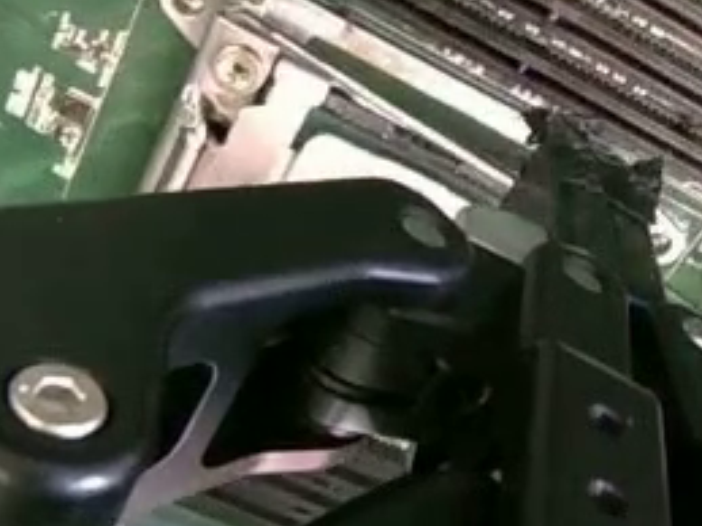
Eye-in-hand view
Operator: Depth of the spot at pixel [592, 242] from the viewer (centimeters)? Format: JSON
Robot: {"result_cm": 12.9}
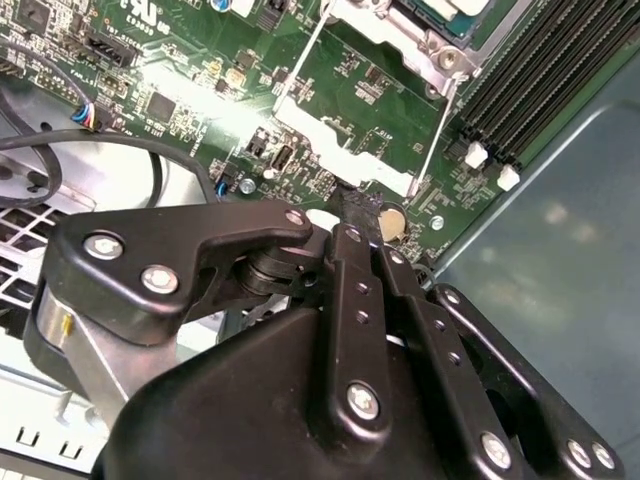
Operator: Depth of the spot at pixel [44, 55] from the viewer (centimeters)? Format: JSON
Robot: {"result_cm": 16.9}
